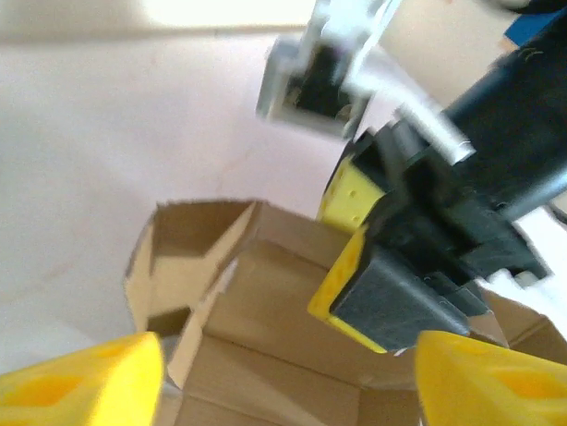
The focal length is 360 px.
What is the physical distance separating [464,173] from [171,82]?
0.415 metres

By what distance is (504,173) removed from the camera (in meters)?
0.136

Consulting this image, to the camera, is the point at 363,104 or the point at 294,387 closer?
the point at 363,104

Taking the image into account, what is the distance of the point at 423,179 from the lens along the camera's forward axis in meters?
0.138

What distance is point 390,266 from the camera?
0.436 feet

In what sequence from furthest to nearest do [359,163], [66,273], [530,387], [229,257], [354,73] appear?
[66,273]
[229,257]
[359,163]
[354,73]
[530,387]

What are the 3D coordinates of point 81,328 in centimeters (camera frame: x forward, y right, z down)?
(27.3, -15.4, 8.8)

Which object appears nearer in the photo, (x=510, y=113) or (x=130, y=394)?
(x=130, y=394)

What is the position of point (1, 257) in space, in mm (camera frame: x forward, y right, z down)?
(282, -222, 35)

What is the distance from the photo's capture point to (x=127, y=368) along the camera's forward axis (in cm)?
7.6

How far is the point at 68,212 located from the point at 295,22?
1.782ft

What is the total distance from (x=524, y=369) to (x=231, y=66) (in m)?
0.531

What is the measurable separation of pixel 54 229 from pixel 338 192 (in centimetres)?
25.1

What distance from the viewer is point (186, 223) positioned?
7.68 inches

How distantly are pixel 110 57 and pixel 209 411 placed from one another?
0.421 meters

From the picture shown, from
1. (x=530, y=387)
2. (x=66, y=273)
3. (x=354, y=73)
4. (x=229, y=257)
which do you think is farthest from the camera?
(x=66, y=273)

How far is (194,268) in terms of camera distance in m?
0.211

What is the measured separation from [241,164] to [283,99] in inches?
11.74

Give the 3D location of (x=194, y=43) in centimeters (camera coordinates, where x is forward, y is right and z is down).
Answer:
(52.6, -13.0, -24.6)

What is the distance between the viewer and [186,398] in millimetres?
269

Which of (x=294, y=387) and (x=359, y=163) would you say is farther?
(x=294, y=387)

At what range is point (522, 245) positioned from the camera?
0.126 metres

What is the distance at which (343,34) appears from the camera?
0.118 meters
